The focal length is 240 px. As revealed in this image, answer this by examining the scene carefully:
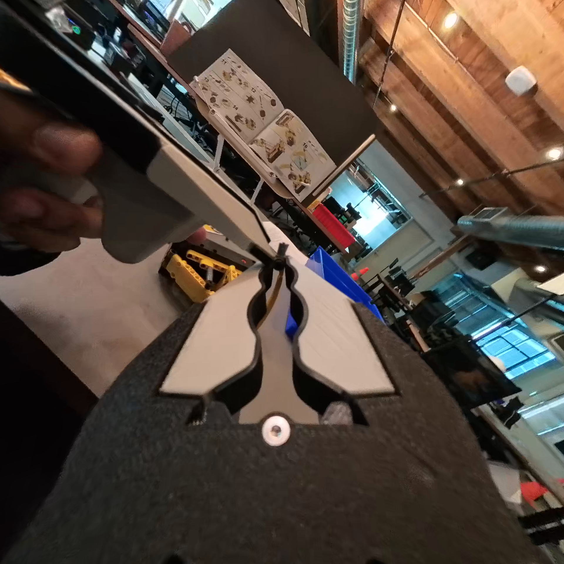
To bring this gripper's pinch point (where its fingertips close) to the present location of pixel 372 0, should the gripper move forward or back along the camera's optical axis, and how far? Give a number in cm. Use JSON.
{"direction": "forward", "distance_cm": 324.9}

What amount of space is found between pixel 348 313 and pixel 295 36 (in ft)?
2.420

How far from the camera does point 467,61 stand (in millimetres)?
3249

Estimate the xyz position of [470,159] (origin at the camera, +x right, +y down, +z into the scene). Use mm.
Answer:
(3660, -2377, 4596)

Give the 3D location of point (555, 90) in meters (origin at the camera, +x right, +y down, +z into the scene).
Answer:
(2.685, -1.886, 2.324)

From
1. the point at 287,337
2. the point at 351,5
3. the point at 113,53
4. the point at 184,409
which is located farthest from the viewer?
the point at 351,5

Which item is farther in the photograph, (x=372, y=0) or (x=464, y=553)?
(x=372, y=0)

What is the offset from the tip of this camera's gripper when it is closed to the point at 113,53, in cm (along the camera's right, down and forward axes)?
(-47.8, -63.2, 51.8)

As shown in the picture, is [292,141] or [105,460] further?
[292,141]

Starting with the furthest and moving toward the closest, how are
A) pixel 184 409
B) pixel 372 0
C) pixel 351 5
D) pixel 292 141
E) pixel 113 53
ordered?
pixel 372 0 > pixel 351 5 > pixel 113 53 > pixel 292 141 > pixel 184 409

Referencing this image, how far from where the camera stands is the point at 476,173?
462.9cm

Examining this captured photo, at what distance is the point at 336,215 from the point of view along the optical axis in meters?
2.235

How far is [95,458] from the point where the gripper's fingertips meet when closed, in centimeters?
12.1

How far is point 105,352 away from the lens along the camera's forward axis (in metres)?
0.180

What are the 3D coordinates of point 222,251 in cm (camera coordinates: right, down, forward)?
(-7.1, -3.6, 28.5)

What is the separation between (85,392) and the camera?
0.518 feet

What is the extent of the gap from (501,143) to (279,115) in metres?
4.653

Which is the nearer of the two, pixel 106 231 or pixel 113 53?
pixel 106 231

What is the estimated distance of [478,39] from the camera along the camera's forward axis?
2.931 m

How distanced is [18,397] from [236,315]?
6.12 inches

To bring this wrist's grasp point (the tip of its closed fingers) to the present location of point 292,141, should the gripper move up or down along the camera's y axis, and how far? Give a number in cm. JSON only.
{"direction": "up", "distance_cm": 31.2}

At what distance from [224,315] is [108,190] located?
77mm

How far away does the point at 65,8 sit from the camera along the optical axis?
1.845ft

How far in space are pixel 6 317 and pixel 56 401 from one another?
6.5 centimetres

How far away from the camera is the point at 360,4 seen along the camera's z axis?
9.622 feet

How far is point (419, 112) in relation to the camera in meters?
4.581

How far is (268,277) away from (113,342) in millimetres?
153
